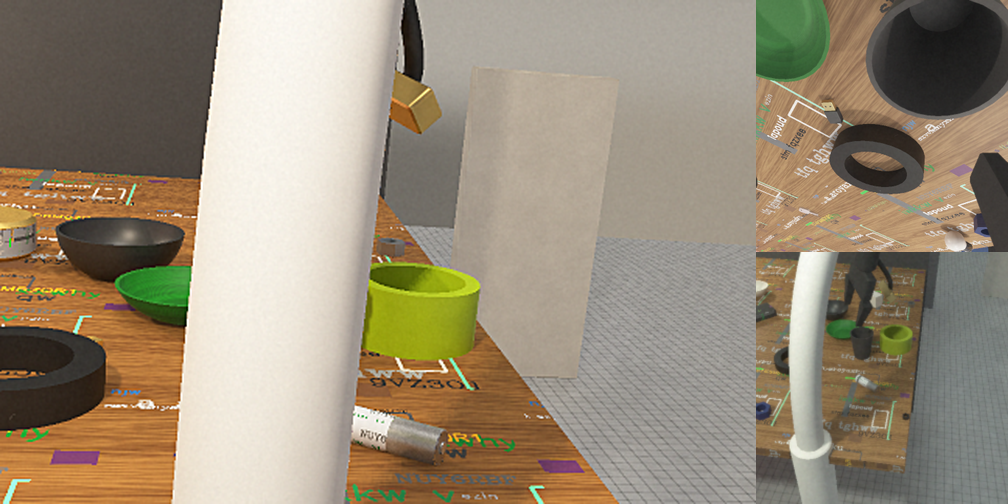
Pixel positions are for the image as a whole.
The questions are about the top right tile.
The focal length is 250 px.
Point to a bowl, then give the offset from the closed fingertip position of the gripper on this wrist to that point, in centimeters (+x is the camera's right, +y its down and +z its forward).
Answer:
[768, 35], offset (-8.9, -9.2, 10.5)

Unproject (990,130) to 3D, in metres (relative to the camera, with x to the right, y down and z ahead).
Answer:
(0.105, 0.004, 0.247)

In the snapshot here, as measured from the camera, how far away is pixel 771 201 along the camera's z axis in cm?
51.5

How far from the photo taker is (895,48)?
14.7 centimetres

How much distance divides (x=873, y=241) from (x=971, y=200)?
31.9cm

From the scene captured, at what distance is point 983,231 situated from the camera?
385 mm

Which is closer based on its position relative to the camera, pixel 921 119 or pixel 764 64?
pixel 764 64

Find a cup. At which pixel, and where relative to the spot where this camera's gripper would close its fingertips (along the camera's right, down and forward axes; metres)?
[944,56], offset (0.047, -0.061, 0.064)

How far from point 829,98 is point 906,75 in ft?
0.407

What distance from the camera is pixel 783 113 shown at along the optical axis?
0.283 meters

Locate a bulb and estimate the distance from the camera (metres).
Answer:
(957, 241), 0.421 metres

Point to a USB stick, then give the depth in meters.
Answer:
(832,111), 0.256 meters

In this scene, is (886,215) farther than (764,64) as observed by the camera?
Yes

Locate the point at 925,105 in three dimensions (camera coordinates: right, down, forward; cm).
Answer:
(2.5, -1.2, 14.1)

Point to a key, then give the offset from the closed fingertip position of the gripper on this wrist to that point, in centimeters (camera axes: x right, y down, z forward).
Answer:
(806, 210), offset (-14.9, 16.0, 40.8)

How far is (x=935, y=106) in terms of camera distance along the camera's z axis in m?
0.141

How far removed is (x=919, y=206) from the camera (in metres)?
0.401

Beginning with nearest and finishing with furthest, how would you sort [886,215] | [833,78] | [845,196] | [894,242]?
[833,78] < [845,196] < [886,215] < [894,242]

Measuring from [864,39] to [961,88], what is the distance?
94mm

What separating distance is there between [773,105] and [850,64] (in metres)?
0.118

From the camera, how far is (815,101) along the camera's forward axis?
260mm

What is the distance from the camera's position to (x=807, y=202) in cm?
47.8
